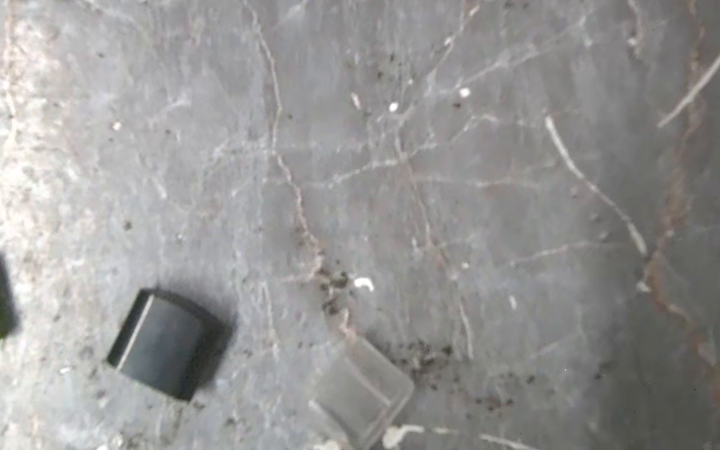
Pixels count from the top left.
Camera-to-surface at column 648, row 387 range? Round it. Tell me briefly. The depth is 0.12m.
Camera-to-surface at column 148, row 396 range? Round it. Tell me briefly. The surface at column 148, row 396 sits about 0.12m away.
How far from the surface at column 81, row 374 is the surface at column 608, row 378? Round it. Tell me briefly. Around 0.10m.
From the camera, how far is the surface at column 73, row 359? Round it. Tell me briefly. Roughly 0.12m from the viewpoint.
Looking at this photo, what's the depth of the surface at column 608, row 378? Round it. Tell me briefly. Approximately 0.12m.
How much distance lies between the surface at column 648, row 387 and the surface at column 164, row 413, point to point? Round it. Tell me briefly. Close to 0.10m.
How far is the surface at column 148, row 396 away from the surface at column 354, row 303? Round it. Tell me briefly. Around 0.04m.
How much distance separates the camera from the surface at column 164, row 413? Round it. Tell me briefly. Close to 0.12m.
